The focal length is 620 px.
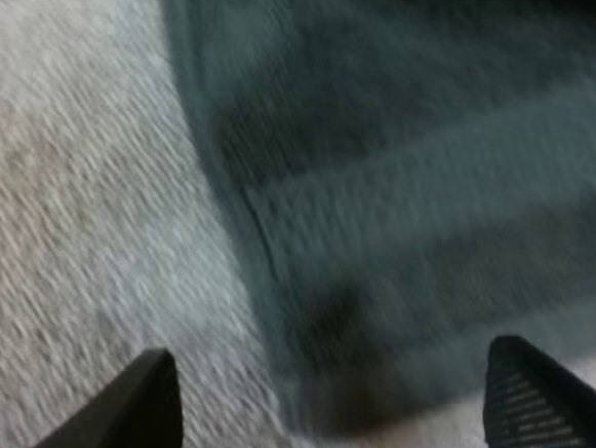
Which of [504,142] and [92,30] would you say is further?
[504,142]

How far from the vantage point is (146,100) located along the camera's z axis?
0.528ft

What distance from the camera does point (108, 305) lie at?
153 mm

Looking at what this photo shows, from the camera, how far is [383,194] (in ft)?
0.564

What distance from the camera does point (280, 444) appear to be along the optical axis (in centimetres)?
15.8

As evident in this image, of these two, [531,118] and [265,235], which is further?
[531,118]

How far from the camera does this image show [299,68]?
171 mm

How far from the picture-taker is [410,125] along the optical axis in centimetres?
17.6

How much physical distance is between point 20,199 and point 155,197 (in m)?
0.031

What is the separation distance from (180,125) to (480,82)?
0.087m

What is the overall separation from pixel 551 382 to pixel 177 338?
0.096 metres

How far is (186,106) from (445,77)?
0.244ft

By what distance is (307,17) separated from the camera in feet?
0.567

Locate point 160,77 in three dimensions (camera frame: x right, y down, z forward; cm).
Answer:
(-3.5, -3.8, 16.2)

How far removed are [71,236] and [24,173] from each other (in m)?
0.019

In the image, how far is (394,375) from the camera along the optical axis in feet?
0.545

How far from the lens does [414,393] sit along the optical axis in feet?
0.547

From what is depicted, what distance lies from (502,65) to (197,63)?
8.9cm

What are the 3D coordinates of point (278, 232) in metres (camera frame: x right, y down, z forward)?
(-0.005, 0.002, 0.164)

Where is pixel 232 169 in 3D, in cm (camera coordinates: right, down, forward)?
(-1.7, -1.4, 16.3)
